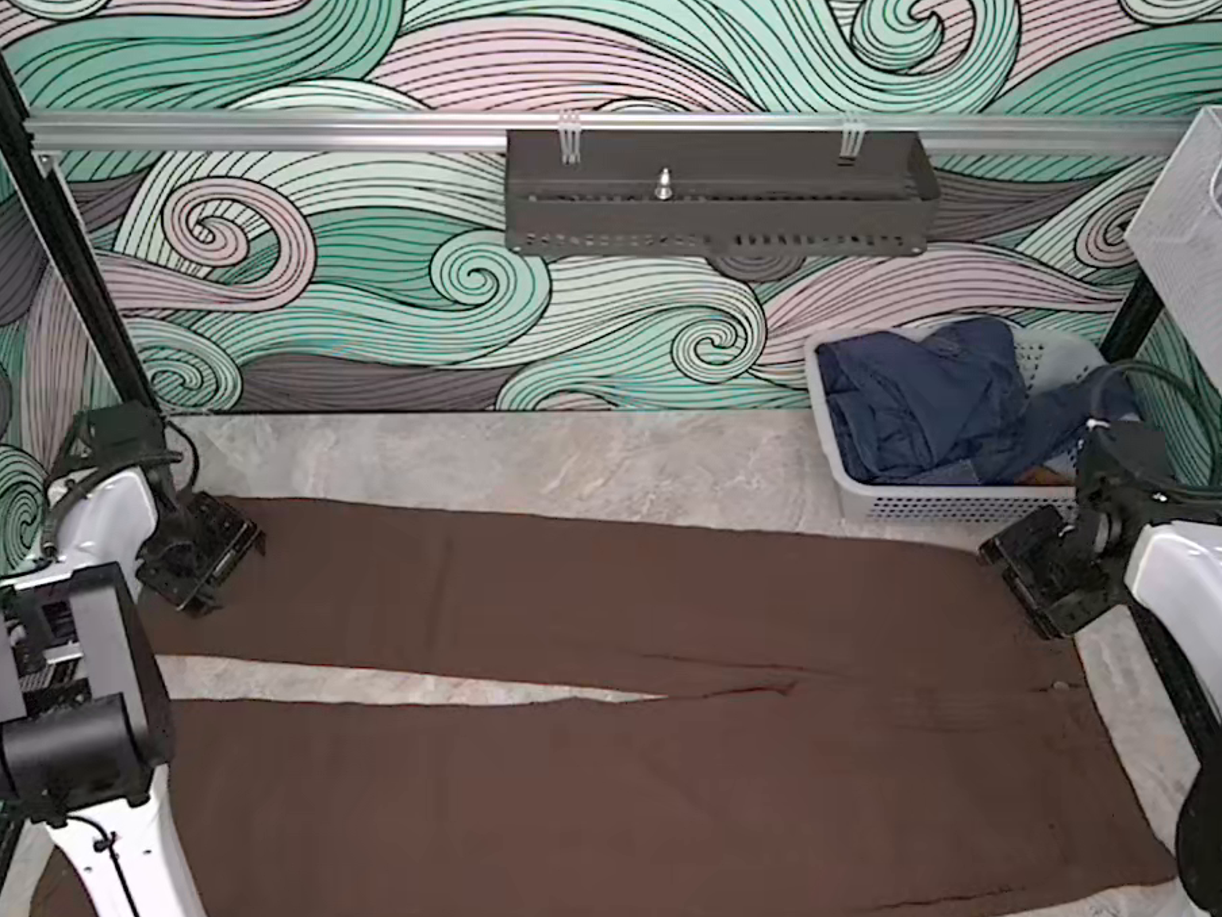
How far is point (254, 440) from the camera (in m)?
1.226
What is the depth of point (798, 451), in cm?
122.0
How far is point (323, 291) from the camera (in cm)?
115.7
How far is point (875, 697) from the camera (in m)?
0.971
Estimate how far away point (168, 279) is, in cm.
114.4
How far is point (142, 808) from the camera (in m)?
0.583
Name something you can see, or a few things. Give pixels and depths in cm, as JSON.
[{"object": "brown corduroy trousers", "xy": [891, 764], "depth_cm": 92.8}, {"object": "blue denim trousers", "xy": [946, 402], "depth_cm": 114.8}, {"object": "white plastic laundry basket", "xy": [1042, 356], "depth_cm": 120.9}]
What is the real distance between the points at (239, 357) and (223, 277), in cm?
11.8
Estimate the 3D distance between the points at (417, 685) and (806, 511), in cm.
49.3
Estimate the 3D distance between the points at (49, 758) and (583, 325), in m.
0.794
